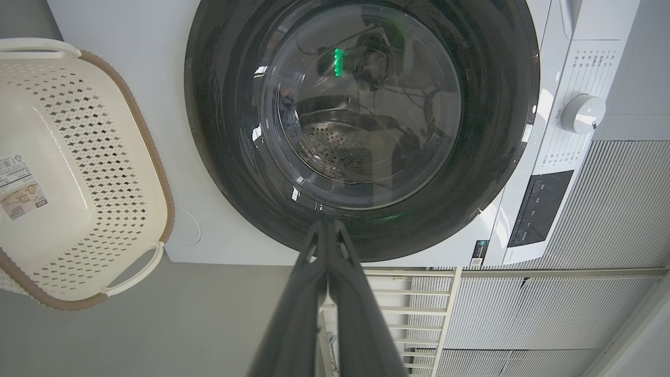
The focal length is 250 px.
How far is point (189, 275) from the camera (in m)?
0.651
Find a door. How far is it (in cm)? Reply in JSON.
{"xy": [220, 157], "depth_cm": 37.5}
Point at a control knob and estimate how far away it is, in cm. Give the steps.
Position in the image: (581, 112)
Opposite edges: (577, 133), (588, 95)
Size in pixels = √((588 − 577)² + (133 − 95)²) = 40 px
Real size ≈ 4.8 cm
Depth = focal length × real size / size in pixels = 250 × 4.8 / 40 = 30.0 cm
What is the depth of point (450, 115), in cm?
36.0
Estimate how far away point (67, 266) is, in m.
0.332
